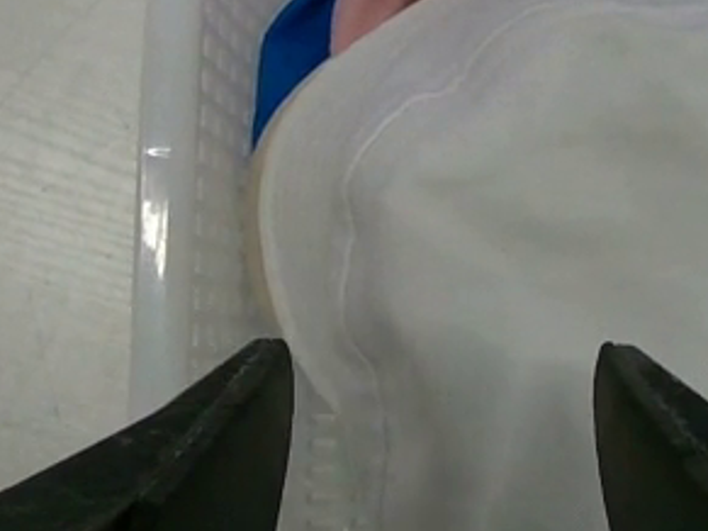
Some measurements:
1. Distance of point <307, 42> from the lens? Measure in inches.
12.9 inches.
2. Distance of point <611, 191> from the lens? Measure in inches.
6.3 inches.
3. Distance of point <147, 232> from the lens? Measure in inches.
10.2 inches.
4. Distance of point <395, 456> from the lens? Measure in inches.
7.0 inches.
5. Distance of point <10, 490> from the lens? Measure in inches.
3.6 inches.
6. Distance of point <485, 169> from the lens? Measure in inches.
6.5 inches.
